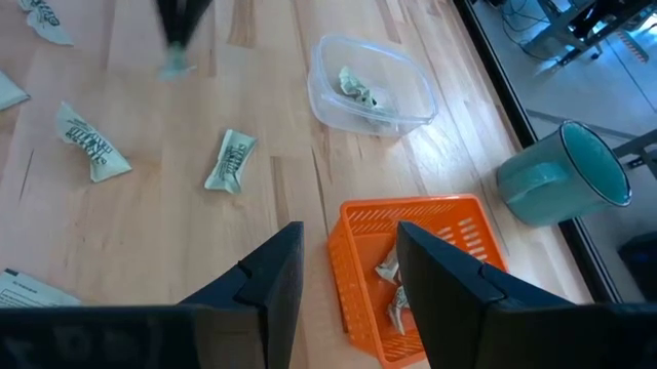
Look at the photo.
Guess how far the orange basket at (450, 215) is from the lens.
Relative to the camera, the orange basket at (450, 215) sits at a depth of 325 mm.
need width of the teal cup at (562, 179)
Width-wise, the teal cup at (562, 179) comes in at 96 mm.
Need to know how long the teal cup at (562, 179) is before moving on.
At its longest, the teal cup at (562, 179) measures roughly 138 mm.
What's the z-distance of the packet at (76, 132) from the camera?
The photo places the packet at (76, 132) at a depth of 219 mm.
